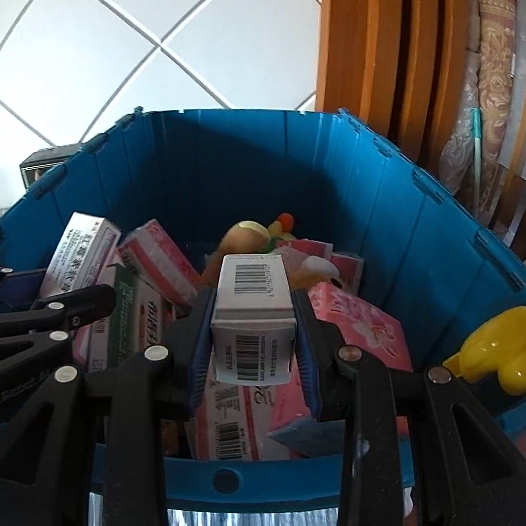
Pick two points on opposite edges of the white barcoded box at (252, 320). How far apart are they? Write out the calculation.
Actual size ≈ 2.9 cm
Edges: (211, 320), (295, 320)
Size in pixels = 295 - 211 = 84 px
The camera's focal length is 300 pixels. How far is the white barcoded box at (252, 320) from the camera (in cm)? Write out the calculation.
Depth = focal length · actual size / size in pixels = 300 · 2.9 / 84 = 10.4 cm
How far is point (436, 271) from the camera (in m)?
0.230
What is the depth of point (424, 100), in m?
0.737
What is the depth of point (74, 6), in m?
0.557
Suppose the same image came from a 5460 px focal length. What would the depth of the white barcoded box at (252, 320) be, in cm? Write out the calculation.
Depth = focal length · actual size / size in pixels = 5460 · 2.9 / 84 = 188.5 cm
